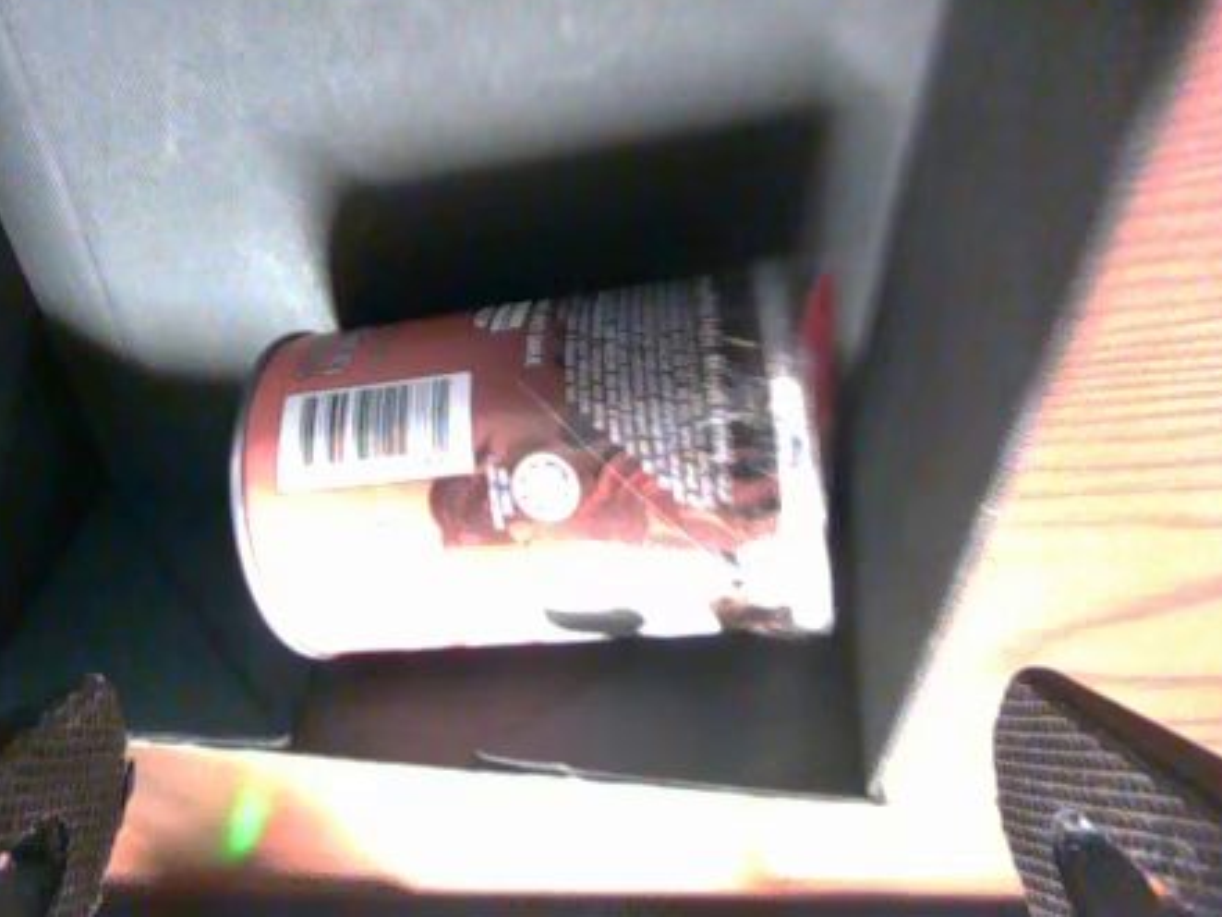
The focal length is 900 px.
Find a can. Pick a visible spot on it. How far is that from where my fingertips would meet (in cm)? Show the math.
Where the fingertips would meet: at (544, 744), depth ≈ 9.5 cm
Can: at (527, 469), depth ≈ 15.0 cm
Ahead = object depth − fingertip depth = 15.0 − 9.5 = 5.5 cm
Right of the fingertips ≈ -0.3 cm
Down from the fingertips ≈ -2.6 cm
Straight-line distance = √(ahead² + right² + down²) = √(5.5² + (-0.3)² + (-2.6)²) = 6.1 cm
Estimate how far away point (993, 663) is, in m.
0.26
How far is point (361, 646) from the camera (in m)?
0.17
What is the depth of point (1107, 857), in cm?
7.9
